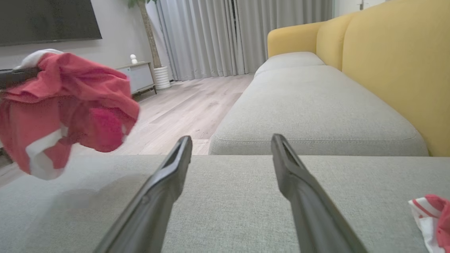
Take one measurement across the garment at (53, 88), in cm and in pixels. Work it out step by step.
Real size ~ 13.9 cm
Opposite edges: (36, 52), (80, 143)
Size in pixels = sqrt((80 - 36)**2 + (143 - 52)**2) = 101 px
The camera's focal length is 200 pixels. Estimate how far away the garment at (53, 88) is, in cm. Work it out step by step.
Distance = focal length * real size / size in pixels = 200 * 13.9 / 101 = 27.5 cm
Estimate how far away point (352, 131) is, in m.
0.475
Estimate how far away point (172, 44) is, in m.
3.735
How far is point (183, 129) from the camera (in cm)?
156.6
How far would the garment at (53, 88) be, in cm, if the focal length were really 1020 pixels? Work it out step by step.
Distance = focal length * real size / size in pixels = 1020 * 13.9 / 101 = 140.4 cm
